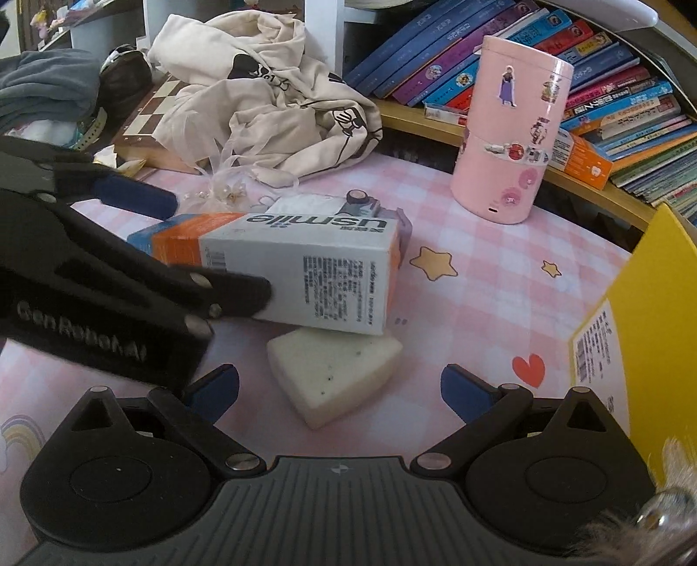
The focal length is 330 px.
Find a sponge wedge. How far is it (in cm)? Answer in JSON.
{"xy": [335, 369], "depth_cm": 13.8}
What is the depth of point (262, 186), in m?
0.293
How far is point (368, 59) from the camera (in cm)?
35.3
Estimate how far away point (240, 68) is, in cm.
25.5
